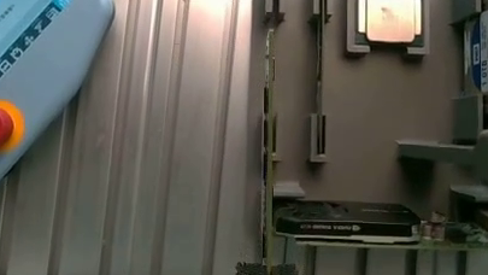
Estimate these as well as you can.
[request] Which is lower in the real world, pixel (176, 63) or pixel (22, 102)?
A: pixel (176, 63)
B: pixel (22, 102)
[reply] A
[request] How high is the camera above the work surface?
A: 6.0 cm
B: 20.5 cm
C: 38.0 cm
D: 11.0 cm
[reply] C
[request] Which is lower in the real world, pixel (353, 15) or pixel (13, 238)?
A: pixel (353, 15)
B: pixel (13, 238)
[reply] B
